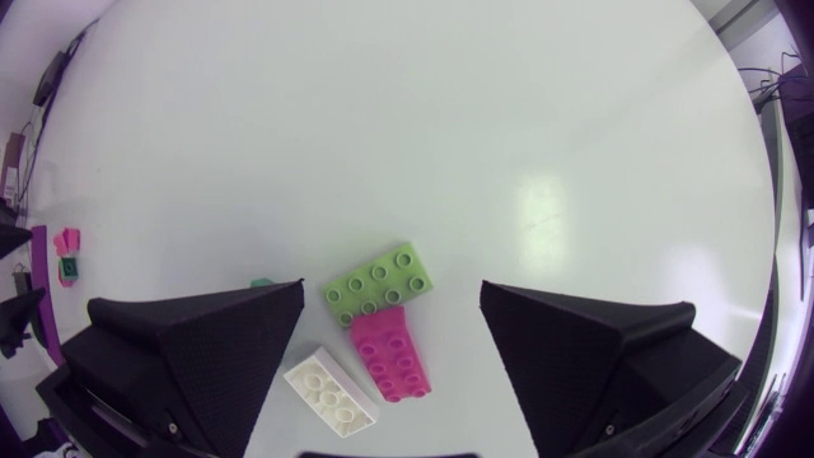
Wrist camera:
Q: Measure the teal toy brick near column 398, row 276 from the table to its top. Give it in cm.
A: 2.0 cm.
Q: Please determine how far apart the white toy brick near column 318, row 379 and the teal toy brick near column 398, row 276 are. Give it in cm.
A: 8.8 cm.
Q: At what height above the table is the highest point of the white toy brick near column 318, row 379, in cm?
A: 2.3 cm.
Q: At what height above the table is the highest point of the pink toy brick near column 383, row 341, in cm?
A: 3.7 cm.
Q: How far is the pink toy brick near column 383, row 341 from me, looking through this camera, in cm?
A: 14.8 cm.
